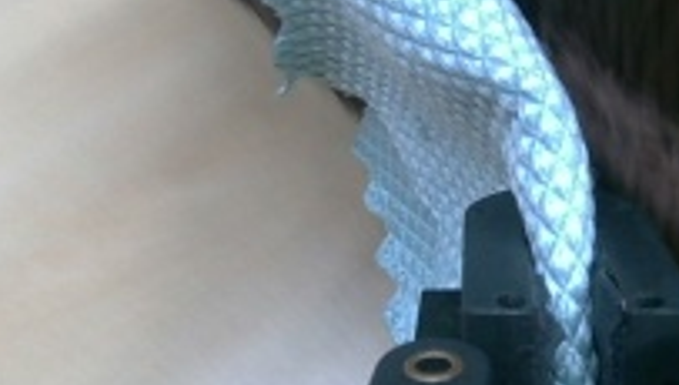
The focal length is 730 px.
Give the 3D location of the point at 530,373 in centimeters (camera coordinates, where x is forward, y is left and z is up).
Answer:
(7.5, -2.0, -1.9)

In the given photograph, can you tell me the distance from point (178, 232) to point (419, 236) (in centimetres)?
7.0

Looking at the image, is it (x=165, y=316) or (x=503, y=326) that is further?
(x=165, y=316)

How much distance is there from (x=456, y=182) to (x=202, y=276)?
83 millimetres

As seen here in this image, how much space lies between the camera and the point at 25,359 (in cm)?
19.0

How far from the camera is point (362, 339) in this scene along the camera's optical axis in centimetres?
17.9

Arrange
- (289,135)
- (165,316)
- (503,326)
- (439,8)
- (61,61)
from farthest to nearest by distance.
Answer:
1. (61,61)
2. (289,135)
3. (165,316)
4. (439,8)
5. (503,326)

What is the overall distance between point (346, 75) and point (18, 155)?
112 mm

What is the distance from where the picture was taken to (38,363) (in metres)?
0.189

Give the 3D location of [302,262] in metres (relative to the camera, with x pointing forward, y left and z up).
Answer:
(0.192, 0.009, -0.018)

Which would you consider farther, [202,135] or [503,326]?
[202,135]

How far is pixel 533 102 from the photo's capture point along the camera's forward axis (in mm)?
91

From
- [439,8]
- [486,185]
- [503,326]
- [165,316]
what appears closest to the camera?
[503,326]

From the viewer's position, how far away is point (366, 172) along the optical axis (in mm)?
202

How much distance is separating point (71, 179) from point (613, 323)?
17.2 centimetres

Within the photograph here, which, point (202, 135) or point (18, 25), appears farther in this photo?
point (18, 25)

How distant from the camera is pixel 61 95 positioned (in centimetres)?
22.8

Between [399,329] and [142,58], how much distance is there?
0.386 ft

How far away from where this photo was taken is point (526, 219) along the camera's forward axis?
3.54 inches

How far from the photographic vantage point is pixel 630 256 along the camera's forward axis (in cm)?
8.3

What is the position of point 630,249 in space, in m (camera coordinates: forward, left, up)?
(0.084, -0.036, -0.007)

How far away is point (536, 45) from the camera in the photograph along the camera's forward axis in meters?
0.094

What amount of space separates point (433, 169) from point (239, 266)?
0.069m
